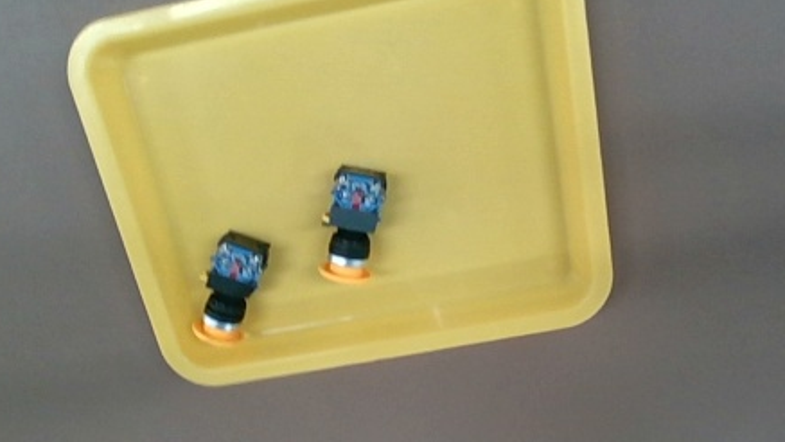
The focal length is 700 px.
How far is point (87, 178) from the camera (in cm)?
50.1
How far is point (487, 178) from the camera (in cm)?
49.6
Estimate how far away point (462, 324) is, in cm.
51.0
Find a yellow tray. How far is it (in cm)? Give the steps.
Position in the image: (449, 72)
Opposite edges: (114, 216), (596, 118)
Size in the image = sqrt((596 - 114)^2 + (216 - 118)^2) = 492 px
True size ≈ 33.7 cm
Depth = focal length * true size / size in the image = 700 * 33.7 / 492 = 47.9 cm
